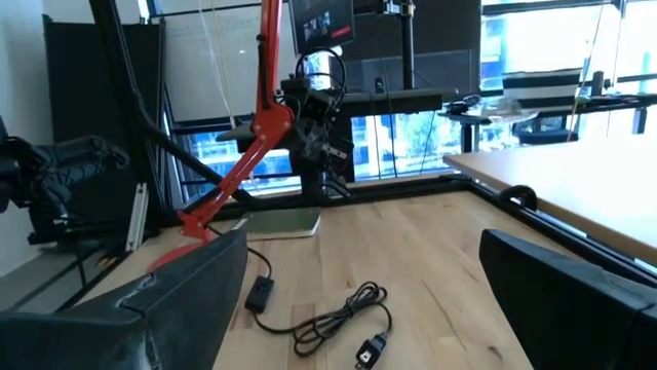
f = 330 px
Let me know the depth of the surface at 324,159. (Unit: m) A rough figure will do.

0.66 m.

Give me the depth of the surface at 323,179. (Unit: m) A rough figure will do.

0.78 m.

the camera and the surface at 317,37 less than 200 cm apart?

Yes.

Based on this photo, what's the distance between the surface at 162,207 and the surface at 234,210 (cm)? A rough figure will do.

16 cm.

